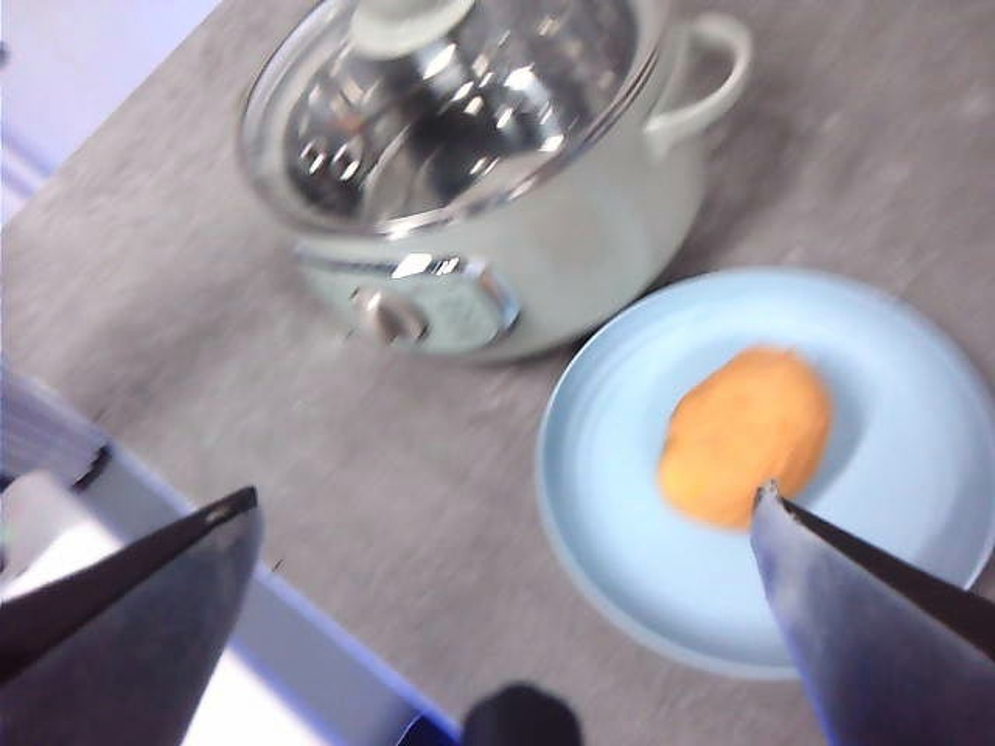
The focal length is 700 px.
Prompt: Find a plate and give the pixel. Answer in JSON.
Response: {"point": [653, 561]}

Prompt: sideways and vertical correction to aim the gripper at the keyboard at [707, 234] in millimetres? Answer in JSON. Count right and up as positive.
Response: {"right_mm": null, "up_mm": null}

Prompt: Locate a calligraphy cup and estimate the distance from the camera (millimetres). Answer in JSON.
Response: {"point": null, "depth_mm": null}

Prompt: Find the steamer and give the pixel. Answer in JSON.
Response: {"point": [498, 233]}

